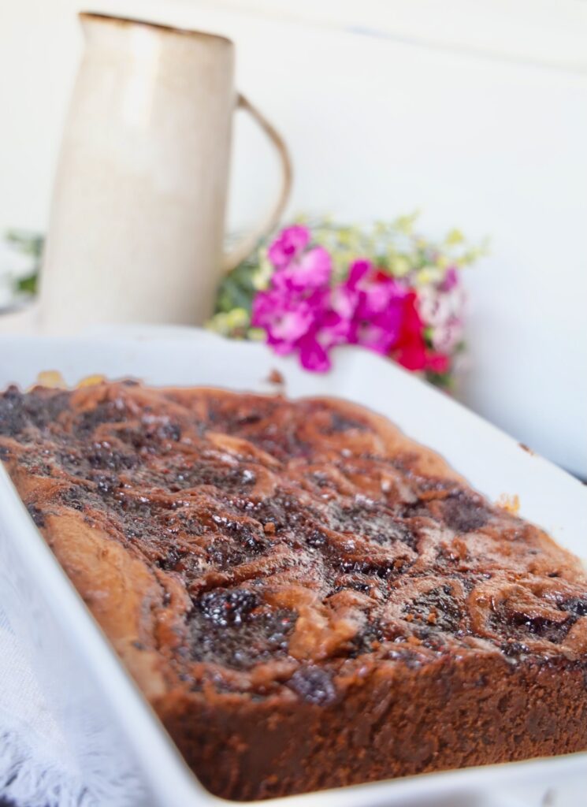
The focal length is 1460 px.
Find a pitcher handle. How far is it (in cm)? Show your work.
Position in the image: (280, 199)
Opposite edges: (234, 267), (268, 120)
Size in pixels = √((268 − 234)² + (267 − 120)²) = 151 px
Physical size ≈ 10.8 cm
Depth = focal length × physical size ÷ size in pixels = 1460 × 10.8 ÷ 151 = 104.4 cm
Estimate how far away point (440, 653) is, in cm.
62.5
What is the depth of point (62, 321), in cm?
100.4
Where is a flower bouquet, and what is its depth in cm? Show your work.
Position in the image: (352, 295)
Opposite edges: (219, 291), (463, 298)
Size in pixels = √((463 − 219)² + (298 − 291)²) = 244 px
Physical size ≈ 15.8 cm
Depth = focal length × physical size ÷ size in pixels = 1460 × 15.8 ÷ 244 = 94.5 cm
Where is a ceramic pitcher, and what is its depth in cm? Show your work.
Position in the image: (146, 177)
Opposite edges: (122, 321), (170, 27)
Size in pixels = √((170 − 122)² + (321 − 27)²) = 298 px
Physical size ≈ 20.1 cm
Depth = focal length × physical size ÷ size in pixels = 1460 × 20.1 ÷ 298 = 98.5 cm
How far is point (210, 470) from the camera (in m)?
0.772
